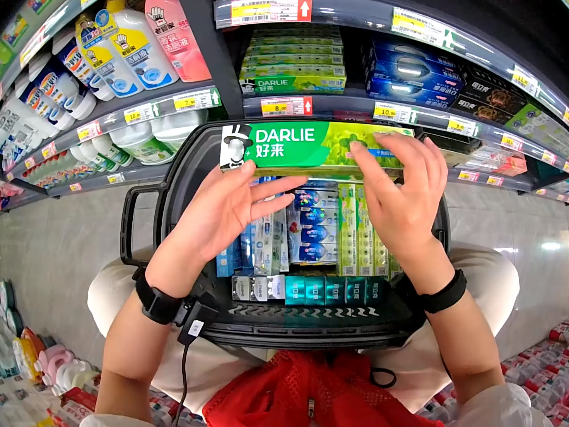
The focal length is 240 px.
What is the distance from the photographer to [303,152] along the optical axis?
206 mm

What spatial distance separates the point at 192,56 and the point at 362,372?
0.584m

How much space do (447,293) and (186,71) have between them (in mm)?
509

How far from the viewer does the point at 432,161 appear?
17.3 cm

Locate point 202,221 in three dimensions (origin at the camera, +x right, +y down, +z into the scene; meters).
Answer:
(-0.075, 0.006, 0.207)

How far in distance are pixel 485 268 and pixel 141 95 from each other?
68.5cm

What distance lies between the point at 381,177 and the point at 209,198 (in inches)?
5.81

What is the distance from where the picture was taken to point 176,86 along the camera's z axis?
1.246 ft

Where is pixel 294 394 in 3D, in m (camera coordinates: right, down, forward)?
(0.008, 0.229, 0.240)

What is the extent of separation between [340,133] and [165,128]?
463 mm

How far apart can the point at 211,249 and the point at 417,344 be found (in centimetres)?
32.0

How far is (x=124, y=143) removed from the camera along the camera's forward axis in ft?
1.784

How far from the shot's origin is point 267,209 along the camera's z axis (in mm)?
240

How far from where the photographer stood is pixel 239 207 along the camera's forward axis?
25.1cm

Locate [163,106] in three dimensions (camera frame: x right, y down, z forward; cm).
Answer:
(-29.4, -26.2, 48.1)

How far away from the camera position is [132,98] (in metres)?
0.394

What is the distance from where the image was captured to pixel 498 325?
20.5 centimetres

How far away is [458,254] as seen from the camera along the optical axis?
326 millimetres
